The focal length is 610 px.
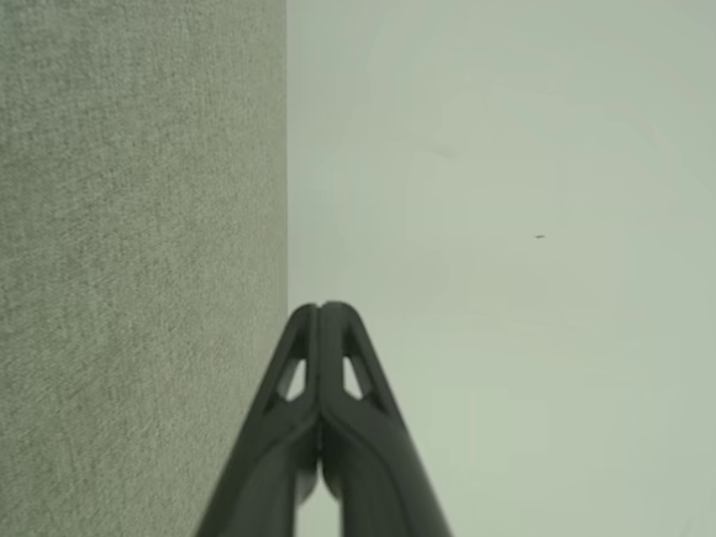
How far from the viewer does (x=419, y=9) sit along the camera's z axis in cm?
41.4

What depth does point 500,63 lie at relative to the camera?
420 mm

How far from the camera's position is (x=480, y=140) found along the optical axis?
43.7cm

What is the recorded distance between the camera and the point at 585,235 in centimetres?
43.6

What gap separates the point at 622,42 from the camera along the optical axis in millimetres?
400

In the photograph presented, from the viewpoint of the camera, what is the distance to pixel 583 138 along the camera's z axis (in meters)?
0.422

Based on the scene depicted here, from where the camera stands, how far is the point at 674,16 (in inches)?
15.35
